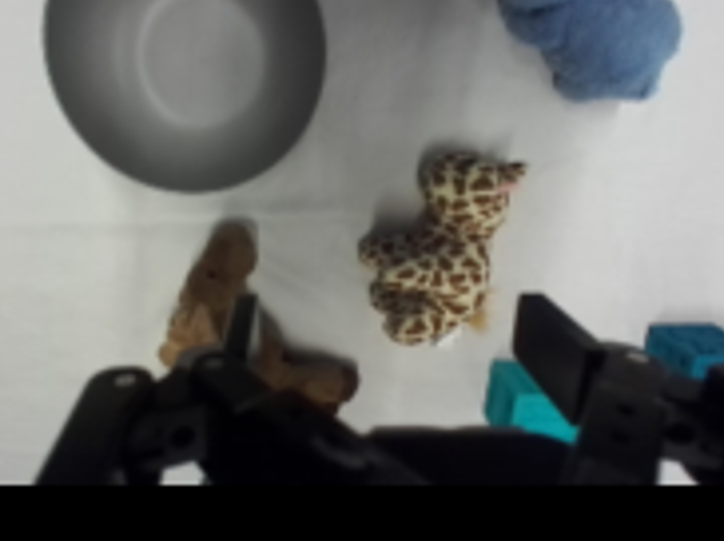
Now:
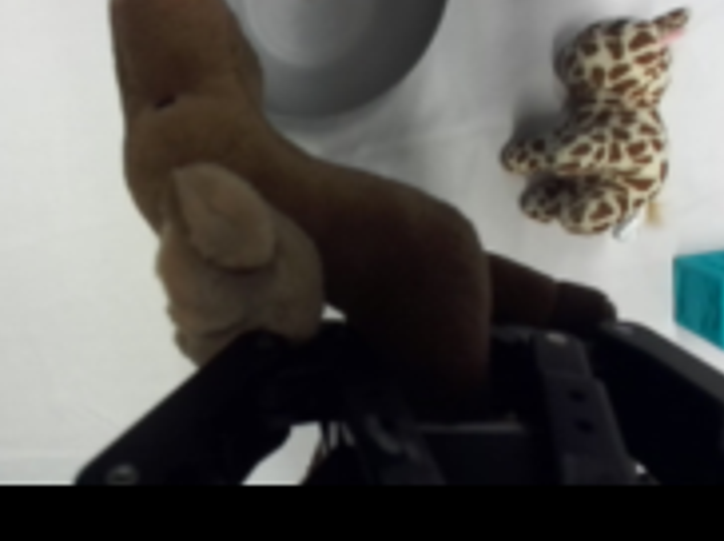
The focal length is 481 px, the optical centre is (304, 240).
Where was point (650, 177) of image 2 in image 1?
[465, 304]
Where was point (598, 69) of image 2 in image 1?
[443, 199]
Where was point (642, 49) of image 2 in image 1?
[481, 191]
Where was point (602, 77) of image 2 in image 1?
[445, 206]
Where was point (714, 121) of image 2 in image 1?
[543, 253]
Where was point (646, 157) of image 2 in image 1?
[464, 287]
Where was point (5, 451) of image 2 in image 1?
out of view
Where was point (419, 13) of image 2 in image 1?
[294, 113]
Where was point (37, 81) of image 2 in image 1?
out of view
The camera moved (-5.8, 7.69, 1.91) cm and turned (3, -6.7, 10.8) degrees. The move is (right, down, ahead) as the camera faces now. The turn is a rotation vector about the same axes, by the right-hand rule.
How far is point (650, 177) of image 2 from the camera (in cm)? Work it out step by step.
In image 1: (465, 304)
Lens distortion: small
With the camera's turn undone = (465, 304) rotated by (-3, 6.7, -10.8) degrees = (544, 295)
Parallax in y = 295 - 177 = 118 px
Pixels from centre = 295 - 240 = 55 px
Depth = (focal length * move down - pixels from centre * move ahead) / parallax = (481 * 7.69 - 55 * 1.91) / 118 = (3698.89 - 105.05) / 118 = 3593.84 / 118 = 30.5 cm
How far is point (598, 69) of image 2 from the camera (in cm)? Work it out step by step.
In image 1: (443, 199)
Lens distortion: small
With the camera's turn undone = (443, 199) rotated by (-3, 6.7, -10.8) degrees = (497, 191)
Parallax in y = 191 - 69 = 122 px
Pixels from centre = 191 - 240 = -49 px
Depth = (focal length * move down - pixels from centre * move ahead) / parallax = (481 * 7.69 - (-49) * 1.91) / 122 = (3698.89 - (-93.59)) / 122 = 3792.48 / 122 = 31.1 cm
